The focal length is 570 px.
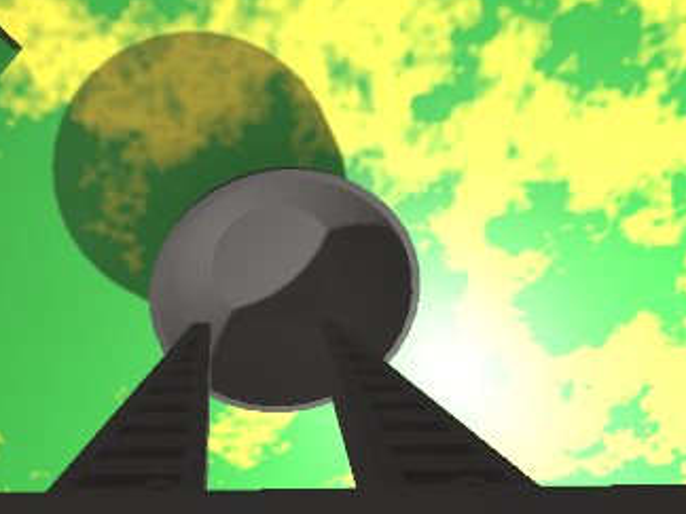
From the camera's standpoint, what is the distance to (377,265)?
0.232m

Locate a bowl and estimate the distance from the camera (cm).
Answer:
(284, 282), 24.0 cm

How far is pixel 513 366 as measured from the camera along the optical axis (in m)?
0.290

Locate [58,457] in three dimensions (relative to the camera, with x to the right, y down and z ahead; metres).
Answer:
(-0.138, 0.097, 0.253)

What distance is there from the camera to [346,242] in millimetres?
235

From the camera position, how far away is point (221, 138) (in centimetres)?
21.4

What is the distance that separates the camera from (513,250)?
26.4 cm

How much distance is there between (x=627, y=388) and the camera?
0.310 metres

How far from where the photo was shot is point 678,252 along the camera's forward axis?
283 mm

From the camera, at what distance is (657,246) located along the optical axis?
280 millimetres
